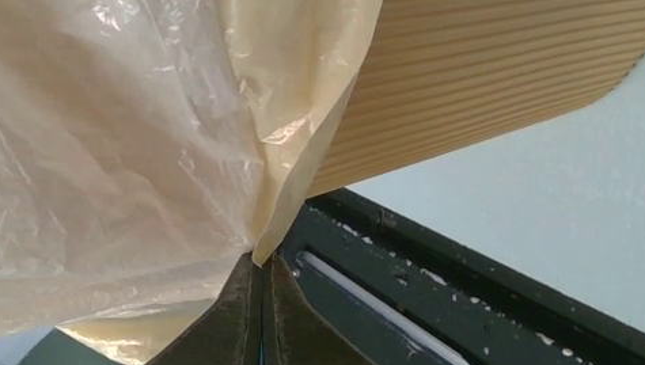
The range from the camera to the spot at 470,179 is 37 centimeters.
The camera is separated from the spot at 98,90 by 14 centimeters.
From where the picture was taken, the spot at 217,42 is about 13 centimeters away.
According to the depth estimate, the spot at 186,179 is 15 centimeters from the camera.
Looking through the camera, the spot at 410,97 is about 18 centimeters away.
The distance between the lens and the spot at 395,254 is 45 centimeters.
